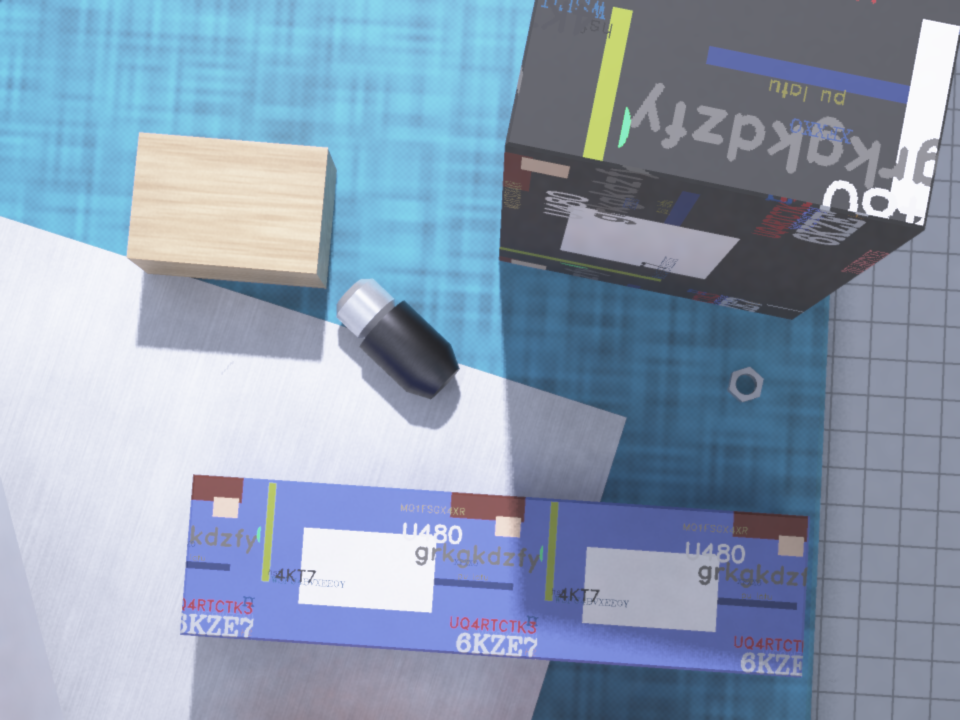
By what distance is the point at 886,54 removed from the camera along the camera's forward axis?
0.408m

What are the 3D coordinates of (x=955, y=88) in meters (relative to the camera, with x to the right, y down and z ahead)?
(0.371, -0.212, 1.455)

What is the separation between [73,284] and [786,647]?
0.244m

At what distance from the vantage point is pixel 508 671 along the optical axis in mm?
571

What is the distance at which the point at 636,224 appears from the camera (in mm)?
471

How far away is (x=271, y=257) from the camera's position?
54.8cm

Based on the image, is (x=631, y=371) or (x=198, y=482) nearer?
(x=198, y=482)

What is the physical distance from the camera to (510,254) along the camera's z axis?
1.853ft

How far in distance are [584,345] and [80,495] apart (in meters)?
0.163

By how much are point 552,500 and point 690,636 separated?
0.055 m

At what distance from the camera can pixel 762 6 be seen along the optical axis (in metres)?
0.409

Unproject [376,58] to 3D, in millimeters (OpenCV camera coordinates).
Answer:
(-33, -95, 589)

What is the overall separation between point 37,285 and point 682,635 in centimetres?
22.6

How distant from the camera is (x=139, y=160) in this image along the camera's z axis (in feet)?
1.806

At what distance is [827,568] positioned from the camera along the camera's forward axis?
1422mm

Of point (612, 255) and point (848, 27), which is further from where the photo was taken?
point (612, 255)

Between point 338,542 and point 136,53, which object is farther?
point 136,53
